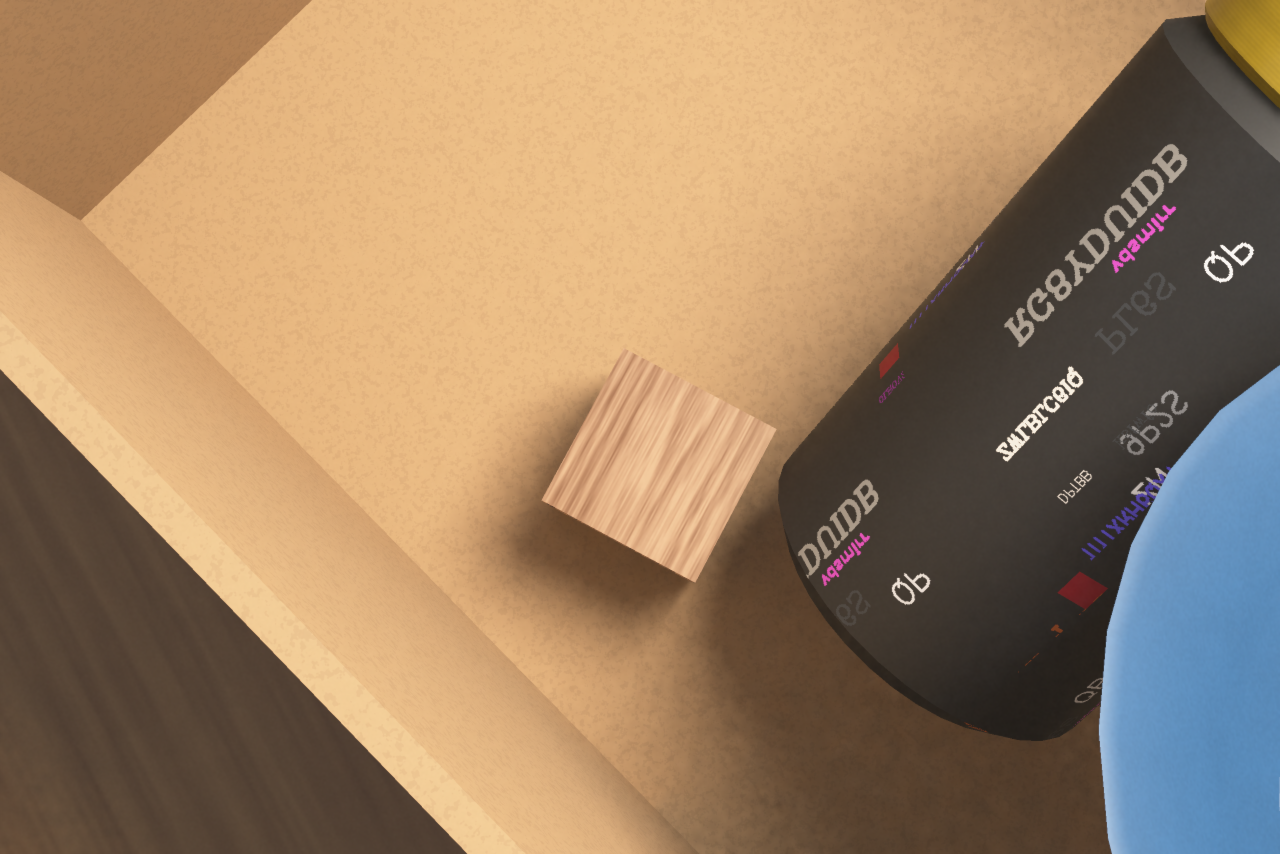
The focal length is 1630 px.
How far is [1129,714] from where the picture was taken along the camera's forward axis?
22.4 centimetres

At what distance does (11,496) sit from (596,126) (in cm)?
16.6

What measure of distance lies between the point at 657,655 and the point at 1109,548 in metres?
0.126

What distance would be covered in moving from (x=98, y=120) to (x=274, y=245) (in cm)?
5.1

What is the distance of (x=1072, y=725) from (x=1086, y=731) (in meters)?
0.054

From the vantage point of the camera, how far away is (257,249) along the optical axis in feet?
1.286

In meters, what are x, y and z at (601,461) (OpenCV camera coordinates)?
(-0.008, 0.007, 0.350)

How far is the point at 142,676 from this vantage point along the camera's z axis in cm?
38.6

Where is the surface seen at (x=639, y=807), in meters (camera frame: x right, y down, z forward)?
(0.000, 0.083, 0.357)

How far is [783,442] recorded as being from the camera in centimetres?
38.7

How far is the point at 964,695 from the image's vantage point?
313 millimetres

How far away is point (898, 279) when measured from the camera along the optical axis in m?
0.391

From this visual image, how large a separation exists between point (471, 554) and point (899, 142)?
14.3 centimetres

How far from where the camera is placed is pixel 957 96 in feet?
1.294

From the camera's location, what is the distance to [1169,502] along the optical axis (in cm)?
23.8

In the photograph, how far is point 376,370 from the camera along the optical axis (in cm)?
38.9

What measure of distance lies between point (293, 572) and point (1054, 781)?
0.692 ft

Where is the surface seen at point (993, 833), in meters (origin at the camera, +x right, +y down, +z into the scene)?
(0.082, 0.095, 0.379)
